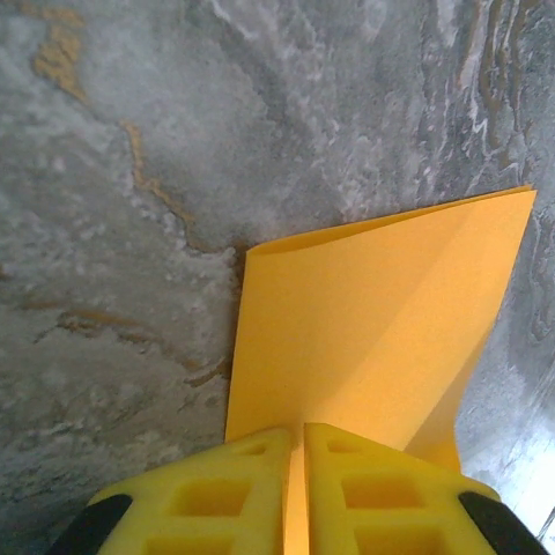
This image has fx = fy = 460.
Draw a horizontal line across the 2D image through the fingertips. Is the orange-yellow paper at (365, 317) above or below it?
In the 2D image, the orange-yellow paper at (365, 317) is above the fingertips.
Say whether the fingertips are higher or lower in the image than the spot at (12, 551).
In the image, the fingertips appear higher than the spot at (12, 551).
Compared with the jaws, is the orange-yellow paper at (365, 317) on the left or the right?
I'd say right.
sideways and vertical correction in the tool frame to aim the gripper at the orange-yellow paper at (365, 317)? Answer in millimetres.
You'd move 15 mm right and 25 mm up.
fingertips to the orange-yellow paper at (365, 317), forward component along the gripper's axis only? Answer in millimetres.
Roughly 11 mm.
